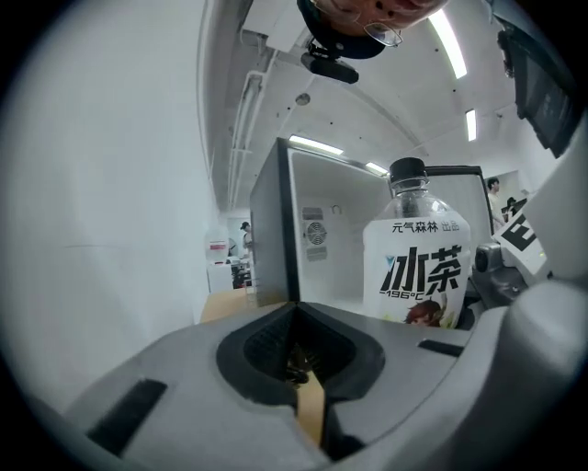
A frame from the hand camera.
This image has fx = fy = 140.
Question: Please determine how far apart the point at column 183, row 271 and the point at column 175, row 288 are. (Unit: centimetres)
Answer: 27.3 cm.

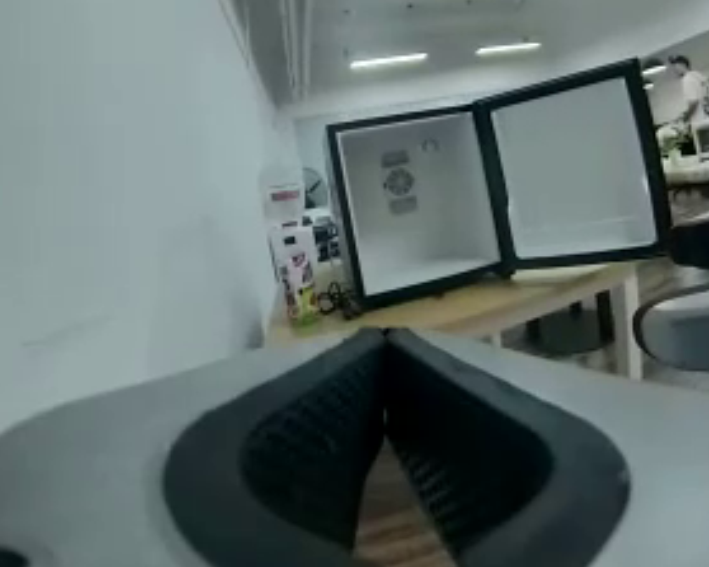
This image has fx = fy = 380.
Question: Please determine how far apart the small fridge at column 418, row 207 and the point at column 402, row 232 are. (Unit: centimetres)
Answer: 9.5 cm.

